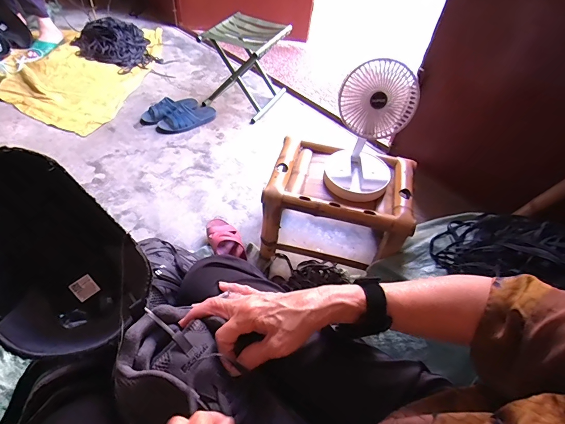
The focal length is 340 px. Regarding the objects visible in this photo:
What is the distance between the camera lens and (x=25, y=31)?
5.902 feet

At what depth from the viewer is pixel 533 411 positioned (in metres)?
0.30

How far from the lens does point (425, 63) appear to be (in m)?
1.12

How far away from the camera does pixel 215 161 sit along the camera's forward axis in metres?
1.28

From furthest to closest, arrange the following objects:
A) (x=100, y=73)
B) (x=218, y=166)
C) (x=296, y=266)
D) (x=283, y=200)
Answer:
(x=100, y=73), (x=218, y=166), (x=296, y=266), (x=283, y=200)

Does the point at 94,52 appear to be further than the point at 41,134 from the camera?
Yes

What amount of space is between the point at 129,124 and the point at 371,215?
1.08 meters

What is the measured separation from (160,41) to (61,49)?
0.51m

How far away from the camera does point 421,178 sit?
4.006 feet

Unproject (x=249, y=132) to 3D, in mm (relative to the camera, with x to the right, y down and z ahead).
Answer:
(-140, -327, 1416)

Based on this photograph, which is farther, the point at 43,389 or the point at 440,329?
the point at 43,389

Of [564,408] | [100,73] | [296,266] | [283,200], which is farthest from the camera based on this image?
[100,73]

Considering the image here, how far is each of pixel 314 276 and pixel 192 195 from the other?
509mm

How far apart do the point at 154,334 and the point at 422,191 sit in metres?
1.07

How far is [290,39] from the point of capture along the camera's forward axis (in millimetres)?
2020

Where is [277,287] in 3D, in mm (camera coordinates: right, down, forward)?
(-8, 104, 475)

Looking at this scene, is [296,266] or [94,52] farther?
[94,52]

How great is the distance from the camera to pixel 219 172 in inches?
48.90

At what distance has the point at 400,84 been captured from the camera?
75.1 cm

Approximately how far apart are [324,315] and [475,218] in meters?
0.71

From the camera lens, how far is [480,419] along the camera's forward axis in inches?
13.32

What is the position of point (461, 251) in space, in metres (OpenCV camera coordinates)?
(0.401, 0.090, 0.800)

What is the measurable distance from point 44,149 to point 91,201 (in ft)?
3.76
